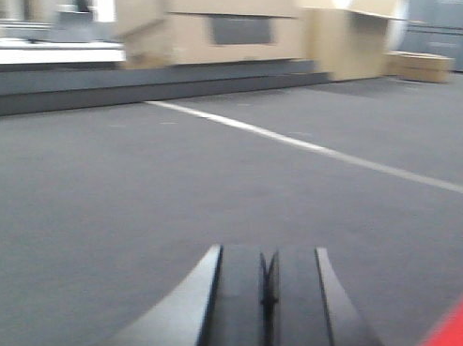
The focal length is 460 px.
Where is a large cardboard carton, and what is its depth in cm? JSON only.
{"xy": [176, 19], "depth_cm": 111.0}
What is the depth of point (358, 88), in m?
1.545
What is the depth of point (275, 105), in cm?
118.5
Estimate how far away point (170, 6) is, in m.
1.087
